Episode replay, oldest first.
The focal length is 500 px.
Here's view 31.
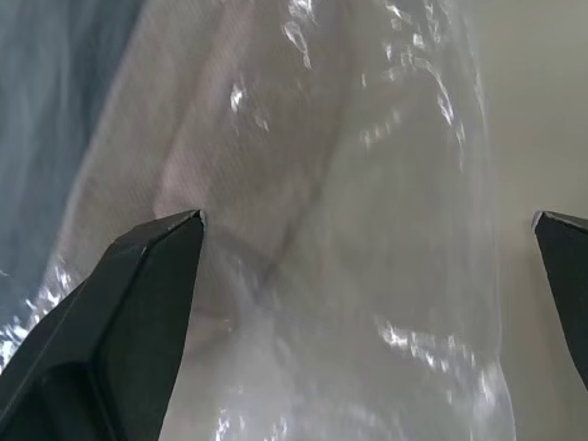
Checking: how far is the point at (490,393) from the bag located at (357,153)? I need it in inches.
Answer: 2.2 inches.
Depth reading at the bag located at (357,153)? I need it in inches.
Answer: 4.3 inches.
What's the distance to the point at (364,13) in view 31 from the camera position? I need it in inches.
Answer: 4.5 inches.
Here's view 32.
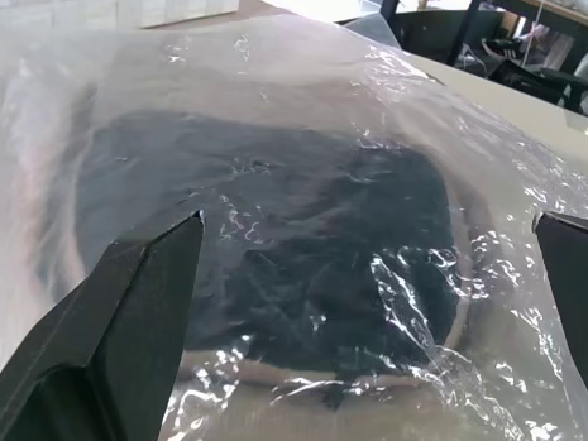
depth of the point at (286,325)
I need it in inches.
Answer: 5.2 inches.
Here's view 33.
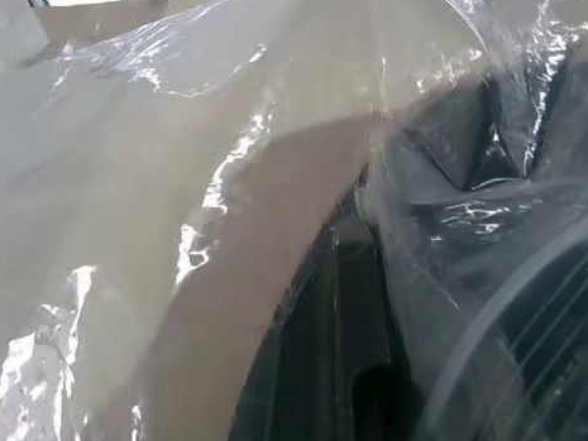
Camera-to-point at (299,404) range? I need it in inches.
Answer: 2.5 inches.
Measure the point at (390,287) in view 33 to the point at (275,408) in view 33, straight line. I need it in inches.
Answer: 1.0 inches.
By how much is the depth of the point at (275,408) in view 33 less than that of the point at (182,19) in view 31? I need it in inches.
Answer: 2.3 inches.
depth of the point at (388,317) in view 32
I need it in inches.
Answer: 5.5 inches.
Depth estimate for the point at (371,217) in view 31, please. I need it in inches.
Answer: 4.0 inches.
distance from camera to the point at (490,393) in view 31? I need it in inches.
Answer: 3.6 inches.
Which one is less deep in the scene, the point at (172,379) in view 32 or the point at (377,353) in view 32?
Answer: The point at (172,379) in view 32.
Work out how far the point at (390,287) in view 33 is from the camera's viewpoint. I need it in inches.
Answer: 3.0 inches.
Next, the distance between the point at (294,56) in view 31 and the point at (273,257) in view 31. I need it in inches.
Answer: 1.8 inches.
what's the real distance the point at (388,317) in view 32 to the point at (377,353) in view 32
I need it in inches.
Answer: 0.4 inches.
